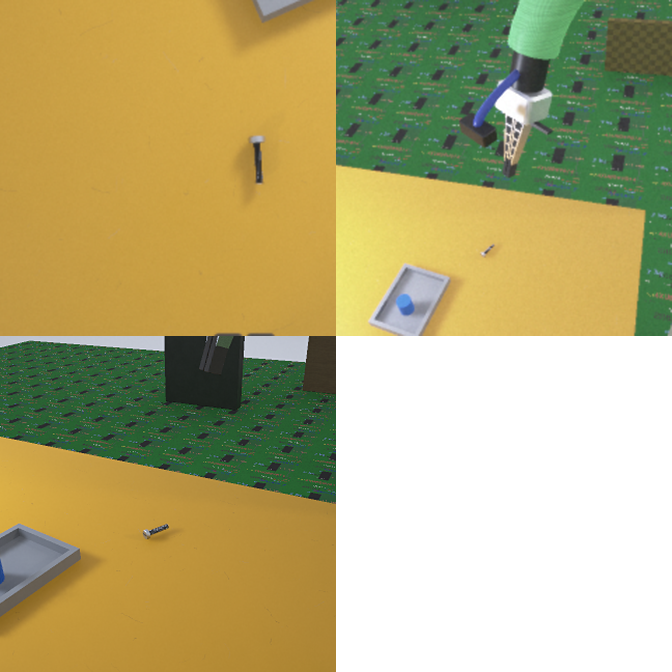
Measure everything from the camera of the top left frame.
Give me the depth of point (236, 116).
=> About 0.306 m.
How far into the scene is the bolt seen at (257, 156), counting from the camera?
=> About 0.296 m.
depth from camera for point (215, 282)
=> About 0.306 m.
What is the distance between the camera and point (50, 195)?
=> About 0.322 m.
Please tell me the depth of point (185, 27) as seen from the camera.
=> About 0.311 m.
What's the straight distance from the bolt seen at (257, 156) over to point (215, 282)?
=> About 0.092 m.
